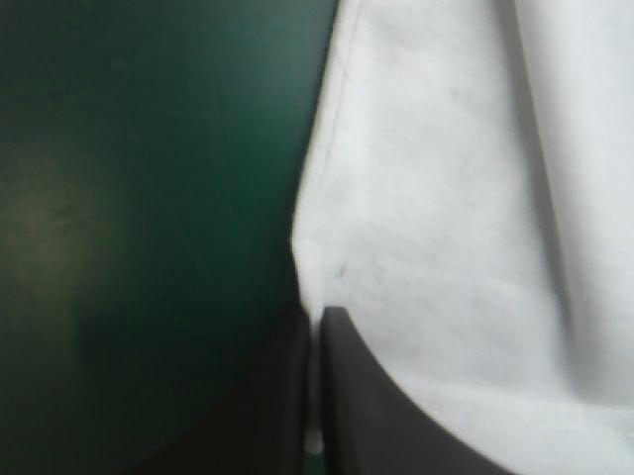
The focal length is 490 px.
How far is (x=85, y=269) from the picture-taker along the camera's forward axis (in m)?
0.105

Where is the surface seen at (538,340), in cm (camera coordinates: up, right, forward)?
(-3.3, 5.8, 12.7)

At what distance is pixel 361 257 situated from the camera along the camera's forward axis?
11.6 cm

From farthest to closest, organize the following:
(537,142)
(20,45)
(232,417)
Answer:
(537,142) > (20,45) > (232,417)

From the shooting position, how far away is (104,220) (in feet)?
0.341

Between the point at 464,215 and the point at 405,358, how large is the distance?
0.126 ft

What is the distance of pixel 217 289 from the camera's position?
0.109 metres

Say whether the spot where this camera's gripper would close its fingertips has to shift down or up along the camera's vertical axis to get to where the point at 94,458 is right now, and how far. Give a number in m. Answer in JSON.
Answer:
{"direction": "down", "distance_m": 0.025}

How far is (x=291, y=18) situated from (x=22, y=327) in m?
0.087

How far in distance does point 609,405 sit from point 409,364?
0.057m

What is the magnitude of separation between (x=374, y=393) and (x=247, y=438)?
0.076 ft

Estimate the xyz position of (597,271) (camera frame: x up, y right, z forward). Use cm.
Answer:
(-1.5, 7.1, 12.4)

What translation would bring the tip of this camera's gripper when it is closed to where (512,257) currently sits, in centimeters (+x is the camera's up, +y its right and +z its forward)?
(2.0, 4.9, 0.5)

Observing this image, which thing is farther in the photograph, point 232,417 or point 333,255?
point 333,255

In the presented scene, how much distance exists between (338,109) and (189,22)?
0.115 feet

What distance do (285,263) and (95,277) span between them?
1.61 inches

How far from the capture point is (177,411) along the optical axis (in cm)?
11.4

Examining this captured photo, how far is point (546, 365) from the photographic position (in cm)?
12.8

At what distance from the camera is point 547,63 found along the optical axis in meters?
0.115

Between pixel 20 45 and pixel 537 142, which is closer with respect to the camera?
pixel 20 45

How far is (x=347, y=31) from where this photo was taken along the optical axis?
0.104 meters

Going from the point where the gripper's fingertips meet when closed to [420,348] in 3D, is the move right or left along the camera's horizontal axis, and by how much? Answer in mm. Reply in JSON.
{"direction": "right", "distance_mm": 25}

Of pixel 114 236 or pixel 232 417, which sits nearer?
pixel 232 417

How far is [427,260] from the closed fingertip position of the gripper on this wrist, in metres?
0.033

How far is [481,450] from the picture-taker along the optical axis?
0.126 meters

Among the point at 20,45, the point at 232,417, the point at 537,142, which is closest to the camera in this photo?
the point at 232,417

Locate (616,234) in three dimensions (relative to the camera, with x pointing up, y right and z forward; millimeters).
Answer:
(-5, 76, 123)
